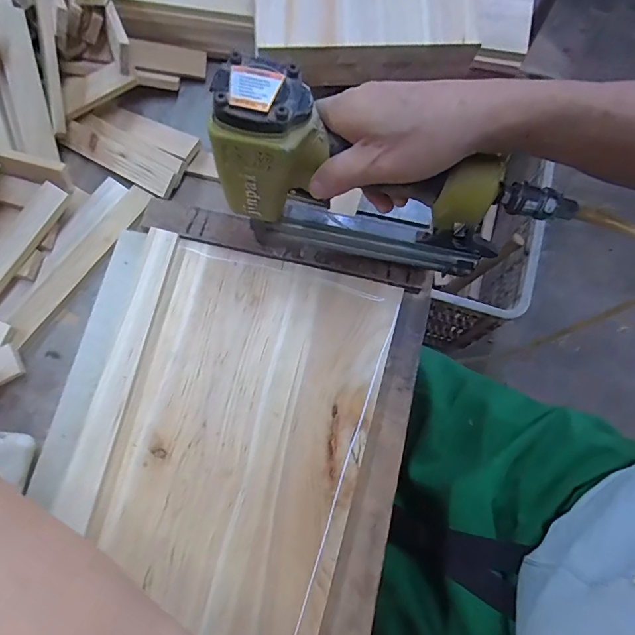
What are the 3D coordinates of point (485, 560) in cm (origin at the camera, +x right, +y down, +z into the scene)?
(15.0, 21.7, 38.9)

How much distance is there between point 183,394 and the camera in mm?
381

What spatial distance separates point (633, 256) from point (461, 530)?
41.86 inches

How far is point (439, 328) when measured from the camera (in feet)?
3.349

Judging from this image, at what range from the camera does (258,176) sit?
293mm

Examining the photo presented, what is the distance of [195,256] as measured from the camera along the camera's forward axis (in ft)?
1.386

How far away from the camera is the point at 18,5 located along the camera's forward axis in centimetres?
41.8

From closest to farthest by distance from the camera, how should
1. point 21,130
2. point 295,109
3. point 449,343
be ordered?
point 295,109 → point 21,130 → point 449,343

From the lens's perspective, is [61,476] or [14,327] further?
[14,327]

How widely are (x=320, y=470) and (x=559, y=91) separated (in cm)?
31.1

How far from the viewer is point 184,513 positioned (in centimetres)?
35.0

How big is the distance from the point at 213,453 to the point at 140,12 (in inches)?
17.89

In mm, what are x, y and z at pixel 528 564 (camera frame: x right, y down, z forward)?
(164, 192, 339)

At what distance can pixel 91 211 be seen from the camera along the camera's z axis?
433 millimetres

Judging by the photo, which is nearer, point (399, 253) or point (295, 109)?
point (295, 109)

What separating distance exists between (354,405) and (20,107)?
427 mm

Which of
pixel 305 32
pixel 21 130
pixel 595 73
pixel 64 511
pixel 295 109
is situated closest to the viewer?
pixel 295 109

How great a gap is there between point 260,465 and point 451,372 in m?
0.272

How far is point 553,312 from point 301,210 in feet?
3.209

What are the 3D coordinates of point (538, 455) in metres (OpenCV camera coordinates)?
(0.222, 0.139, 0.439)

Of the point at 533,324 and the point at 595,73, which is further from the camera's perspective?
the point at 595,73

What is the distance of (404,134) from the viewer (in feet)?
0.833

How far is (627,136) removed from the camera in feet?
0.859
